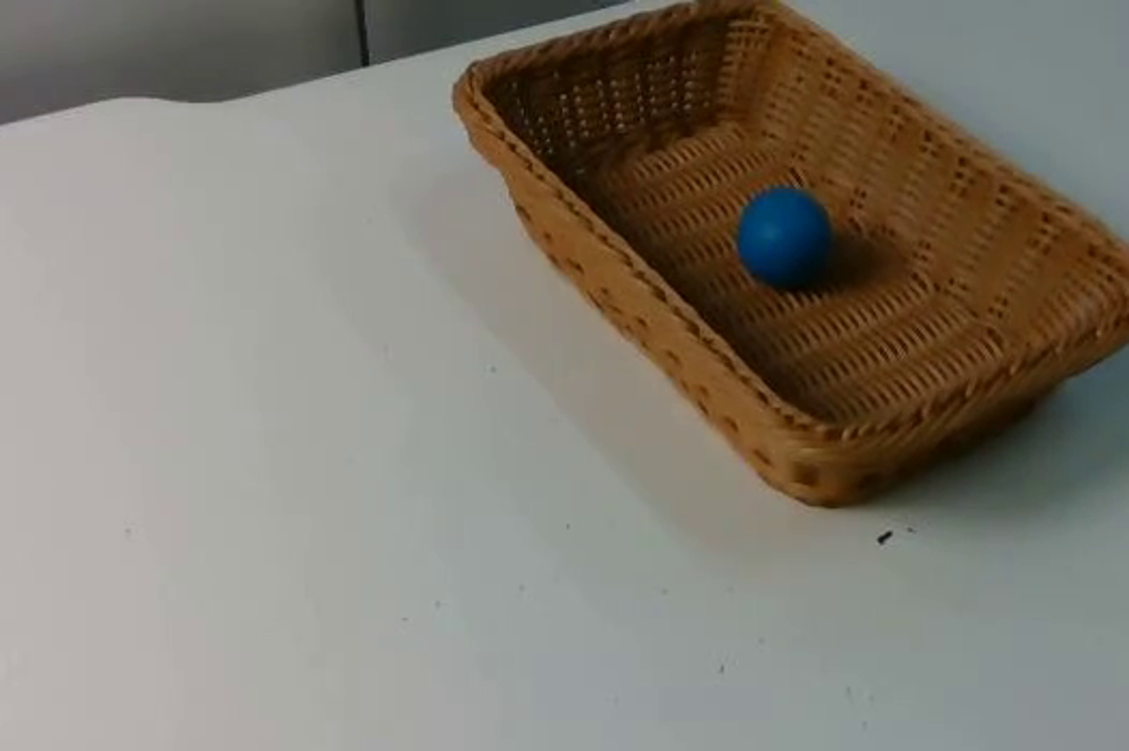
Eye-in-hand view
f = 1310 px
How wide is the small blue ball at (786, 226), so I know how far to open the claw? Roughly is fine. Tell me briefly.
Somewhere near 42 mm.
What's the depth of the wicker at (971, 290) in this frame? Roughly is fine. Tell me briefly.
Depth: 615 mm.
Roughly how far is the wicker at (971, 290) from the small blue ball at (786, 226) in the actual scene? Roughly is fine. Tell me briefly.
My estimate is 94 mm.
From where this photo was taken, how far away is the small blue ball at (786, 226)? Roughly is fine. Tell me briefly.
Somewhere near 594 mm.
